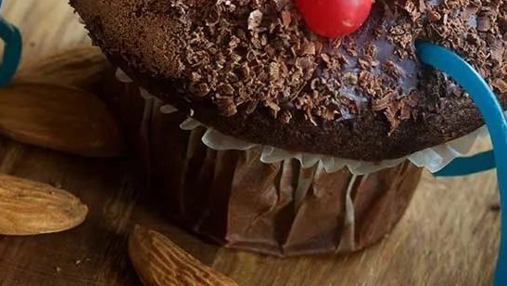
the scattered almond located at [3, 202] to the pleated cupcake wrapper located at [325, 162] dist: 5.6 centimeters
the scattered almond located at [3, 202] depth: 29.6 centimeters
farther from viewpoint pixel [408, 58] vs pixel [65, 61]: Pixel [65, 61]
pixel [80, 250] observed depth: 29.6 centimeters
depth reading for the pleated cupcake wrapper located at [325, 162]: 28.2 centimeters
depth at pixel [167, 78]: 27.6 centimeters
